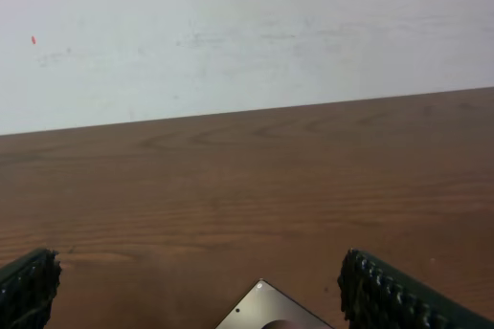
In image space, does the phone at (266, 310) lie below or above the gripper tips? Below.
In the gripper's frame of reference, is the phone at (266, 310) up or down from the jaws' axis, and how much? Down 150 millimeters.
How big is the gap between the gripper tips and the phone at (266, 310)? 187 millimeters.
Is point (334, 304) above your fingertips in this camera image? No.
